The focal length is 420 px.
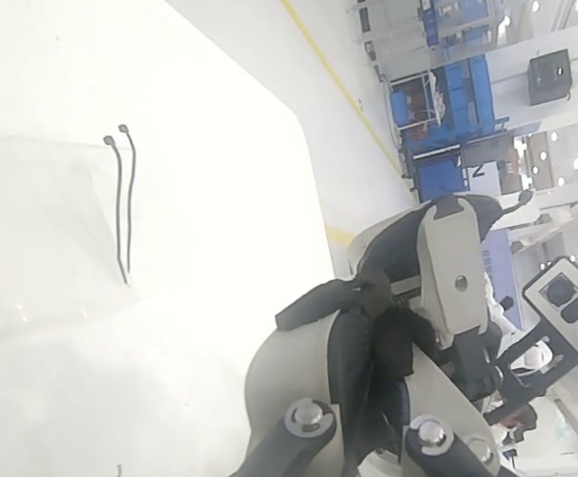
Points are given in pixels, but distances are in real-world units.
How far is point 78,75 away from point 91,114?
25 millimetres

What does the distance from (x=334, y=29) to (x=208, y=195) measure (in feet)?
13.718

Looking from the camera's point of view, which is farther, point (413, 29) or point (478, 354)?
point (413, 29)

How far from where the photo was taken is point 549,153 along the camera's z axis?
6239mm

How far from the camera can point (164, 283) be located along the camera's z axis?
375 millimetres

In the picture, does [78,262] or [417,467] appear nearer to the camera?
[417,467]

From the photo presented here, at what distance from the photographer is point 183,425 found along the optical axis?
33.9 cm

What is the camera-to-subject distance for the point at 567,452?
4.992 metres

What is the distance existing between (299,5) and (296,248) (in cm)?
316.8

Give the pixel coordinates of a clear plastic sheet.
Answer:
[14,224]

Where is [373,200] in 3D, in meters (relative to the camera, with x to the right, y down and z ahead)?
(0.861, -0.340, 4.232)

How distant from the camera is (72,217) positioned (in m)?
0.318

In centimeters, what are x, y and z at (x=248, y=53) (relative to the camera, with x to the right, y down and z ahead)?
(-15.3, -88.0, 246.0)

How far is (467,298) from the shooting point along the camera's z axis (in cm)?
14.1

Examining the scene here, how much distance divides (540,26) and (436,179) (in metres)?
2.316

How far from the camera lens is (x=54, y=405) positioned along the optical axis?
0.261m

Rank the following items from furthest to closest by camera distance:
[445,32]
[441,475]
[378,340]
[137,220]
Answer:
1. [445,32]
2. [137,220]
3. [378,340]
4. [441,475]

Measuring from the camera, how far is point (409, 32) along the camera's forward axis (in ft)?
17.465
